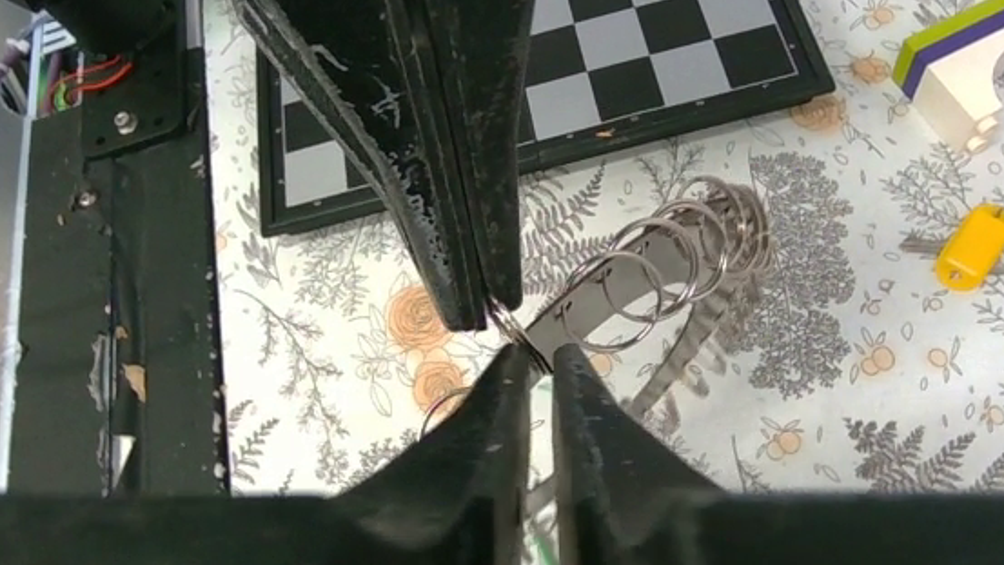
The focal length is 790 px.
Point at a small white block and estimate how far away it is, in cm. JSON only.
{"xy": [957, 100], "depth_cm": 37.8}
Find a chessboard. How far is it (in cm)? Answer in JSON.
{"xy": [674, 53], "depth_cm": 43.2}
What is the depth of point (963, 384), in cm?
35.5
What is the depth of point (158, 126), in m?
0.494
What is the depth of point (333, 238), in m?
0.445
